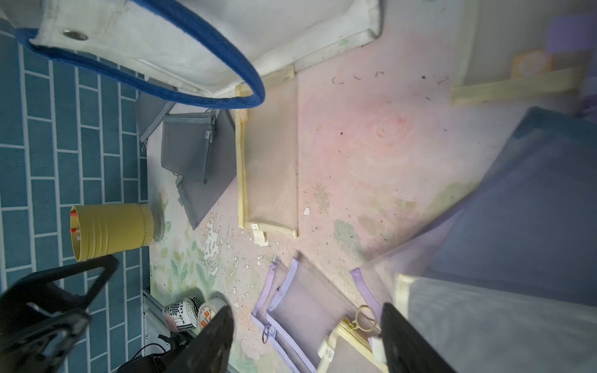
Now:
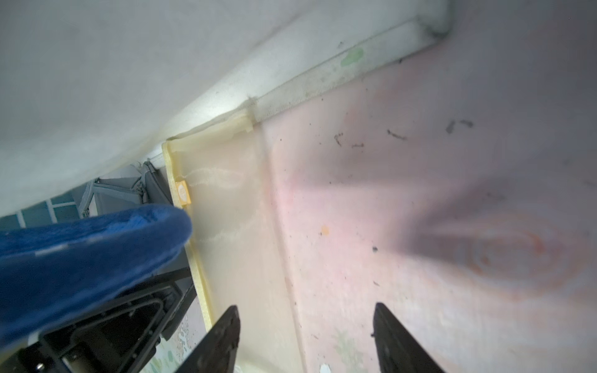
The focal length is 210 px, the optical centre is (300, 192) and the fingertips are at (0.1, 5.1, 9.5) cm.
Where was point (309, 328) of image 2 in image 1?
[302, 187]
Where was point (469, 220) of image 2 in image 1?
[378, 113]
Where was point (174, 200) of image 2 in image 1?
[236, 122]
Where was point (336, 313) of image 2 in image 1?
[318, 173]
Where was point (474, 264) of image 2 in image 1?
[378, 133]
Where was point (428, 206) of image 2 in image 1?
[364, 109]
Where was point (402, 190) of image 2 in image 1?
[356, 103]
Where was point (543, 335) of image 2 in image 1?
[399, 160]
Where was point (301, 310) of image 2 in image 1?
[299, 177]
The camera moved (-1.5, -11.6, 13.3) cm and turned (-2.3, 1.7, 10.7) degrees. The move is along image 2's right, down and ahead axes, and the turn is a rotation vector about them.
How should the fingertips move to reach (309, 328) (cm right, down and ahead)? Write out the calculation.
Match in image 1: (302, 187)
Lens distortion: small
With the camera's turn undone = (302, 187) rotated by (2.3, -1.7, -10.7) degrees = (294, 179)
Disparity in y = 179 - 328 = -149 px
Pixels from centre = 179 - 192 = -13 px
Depth = (focal length × move down - pixels from centre × move ahead) / disparity = (210 × (-11.6) - (-13) × 13.3) / (-149) = (-2436 - (-172.9)) / (-149) = -2263.1 / (-149) = 15.2 cm
Right of the camera ≈ 0.6 cm
Down from the camera ≈ 9.2 cm
Offset = (right, down, depth) - fingertips = (0.6, 9.2, 15.2) - (0.1, 5.1, 9.5) = (0.5, 4.1, 5.7) cm
Between the fingers? no
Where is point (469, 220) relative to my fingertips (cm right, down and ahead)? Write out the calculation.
Match in image 1: (378, 113)
Lens distortion: small, but non-square pixels can throw off triangulation
Depth ≈ 9.5 cm
Right of the camera = (x - centre x) × depth / focal length = (469 - 300) × 9.5 / 210 = 7.6 cm
Down from the camera = (y - centre y) × depth / focal length = (220 - 192) × 9.5 / 210 = 1.3 cm
Offset = (right, down, depth) - fingertips = (7.6, 1.3, 9.5) - (0.1, 5.1, 9.5) = (7.5, -3.8, 0.0) cm
Between the fingers? no
